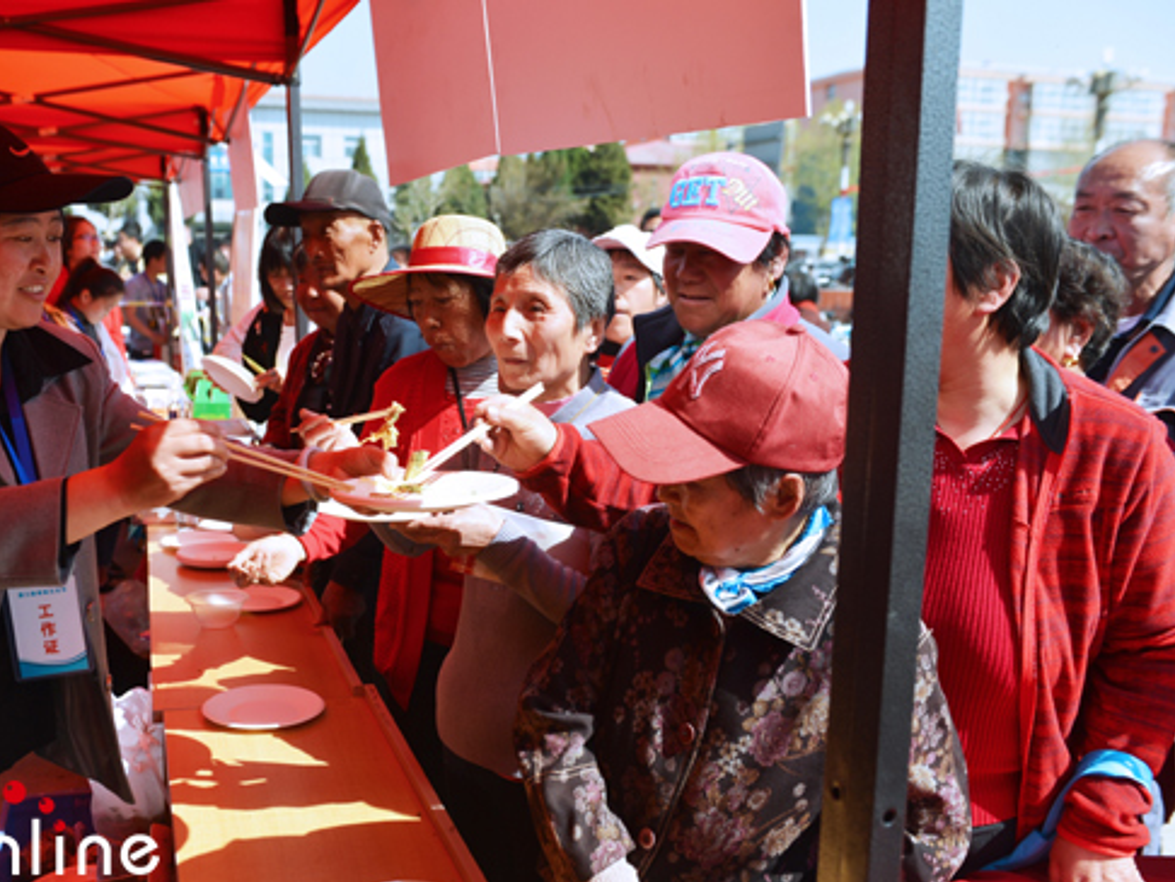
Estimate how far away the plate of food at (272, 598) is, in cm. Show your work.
Edge pixels: (245, 599), (302, 598)
True size ≈ 17.3 cm
Apparent size = √((302 - 245)² + (599 - 598)²) = 57 px
Focal length ≈ 970 px
Depth = focal length · true size / apparent size = 970 · 17.3 / 57 = 294.4 cm
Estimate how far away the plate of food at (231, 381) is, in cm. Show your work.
Edge pixels: (203, 356), (261, 397)
True size ≈ 30.8 cm
Apparent size = √((261 - 203)² + (397 - 356)²) = 71 px
Depth = focal length · true size / apparent size = 970 · 30.8 / 71 = 420.8 cm
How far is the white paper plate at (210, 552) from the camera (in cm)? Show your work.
Edge pixels: (176, 548), (243, 548)
True size ≈ 22.5 cm
Apparent size = 243 - 176 = 67 px
Depth = focal length · true size / apparent size = 970 · 22.5 / 67 = 325.7 cm
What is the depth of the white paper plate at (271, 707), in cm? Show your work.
Edge pixels: (201, 707), (325, 707)
True size ≈ 27.3 cm
Apparent size = 325 - 201 = 124 px
Depth = focal length · true size / apparent size = 970 · 27.3 / 124 = 213.6 cm
